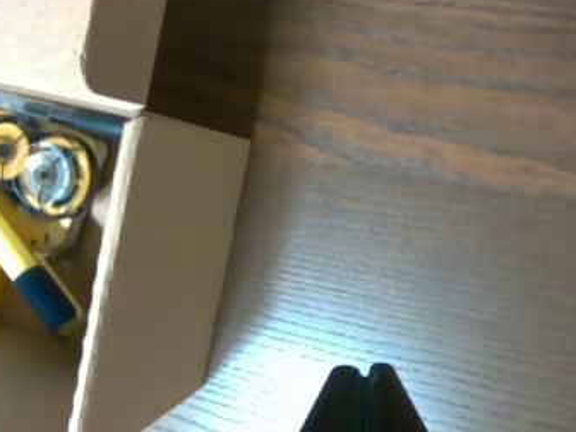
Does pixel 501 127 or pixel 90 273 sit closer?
pixel 501 127

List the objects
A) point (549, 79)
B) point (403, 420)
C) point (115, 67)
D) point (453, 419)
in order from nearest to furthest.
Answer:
point (403, 420) → point (115, 67) → point (549, 79) → point (453, 419)

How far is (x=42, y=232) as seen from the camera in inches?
12.32

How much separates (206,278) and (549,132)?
177 millimetres

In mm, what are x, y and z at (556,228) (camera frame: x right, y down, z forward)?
(124, 6, 244)

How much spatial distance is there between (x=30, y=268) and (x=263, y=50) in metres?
0.163

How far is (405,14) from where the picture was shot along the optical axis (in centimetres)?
26.2

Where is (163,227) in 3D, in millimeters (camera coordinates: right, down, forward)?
(-49, 4, 229)

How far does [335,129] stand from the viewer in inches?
10.88

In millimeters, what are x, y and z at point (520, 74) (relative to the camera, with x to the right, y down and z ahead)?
(108, -66, 246)

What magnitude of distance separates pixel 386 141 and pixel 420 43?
5.0 centimetres

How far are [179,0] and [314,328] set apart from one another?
186 mm

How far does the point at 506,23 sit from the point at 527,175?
72mm

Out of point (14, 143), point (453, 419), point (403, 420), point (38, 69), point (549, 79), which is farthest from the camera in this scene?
point (14, 143)

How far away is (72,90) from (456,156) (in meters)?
0.165

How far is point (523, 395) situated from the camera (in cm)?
25.1

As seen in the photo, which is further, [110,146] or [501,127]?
[110,146]

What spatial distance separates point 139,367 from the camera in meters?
0.237

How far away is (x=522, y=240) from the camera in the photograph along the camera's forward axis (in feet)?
0.817

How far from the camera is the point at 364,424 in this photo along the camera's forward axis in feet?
0.238

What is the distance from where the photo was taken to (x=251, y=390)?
0.296 m

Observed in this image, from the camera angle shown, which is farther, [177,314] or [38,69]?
[177,314]

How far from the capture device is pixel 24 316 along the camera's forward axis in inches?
13.29
